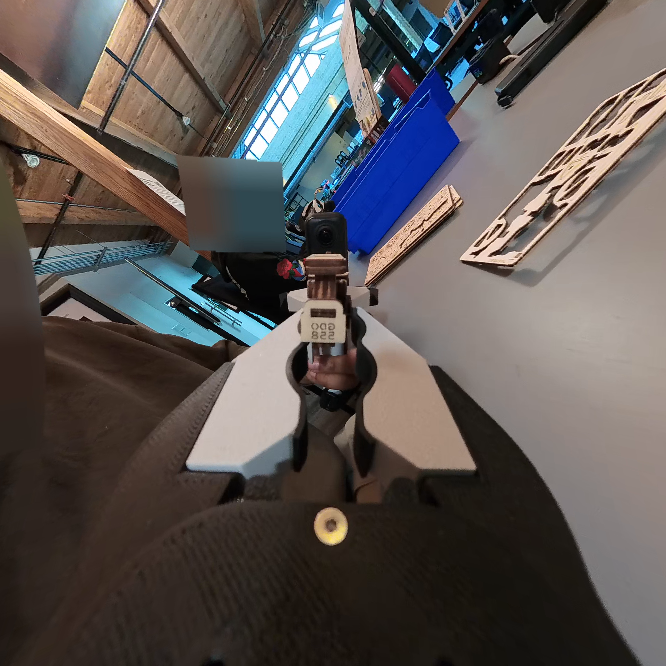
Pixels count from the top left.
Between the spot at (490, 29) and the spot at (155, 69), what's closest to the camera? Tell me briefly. It's the spot at (490, 29).
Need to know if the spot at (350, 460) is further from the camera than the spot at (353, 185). No.
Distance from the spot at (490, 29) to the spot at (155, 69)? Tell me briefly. Around 471.8 cm.
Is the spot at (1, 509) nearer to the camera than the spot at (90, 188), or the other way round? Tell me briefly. The spot at (1, 509) sits closer.
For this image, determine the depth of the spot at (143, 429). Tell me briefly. Somewhere near 25.0 cm.
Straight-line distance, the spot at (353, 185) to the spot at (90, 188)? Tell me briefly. They're about 471.8 cm apart.
